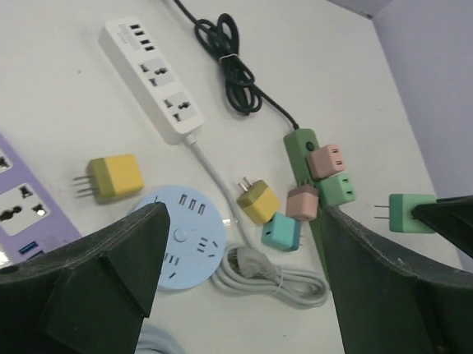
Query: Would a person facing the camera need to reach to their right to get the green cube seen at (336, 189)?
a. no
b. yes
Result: a
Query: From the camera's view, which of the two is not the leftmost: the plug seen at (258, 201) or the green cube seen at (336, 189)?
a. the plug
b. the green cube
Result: b
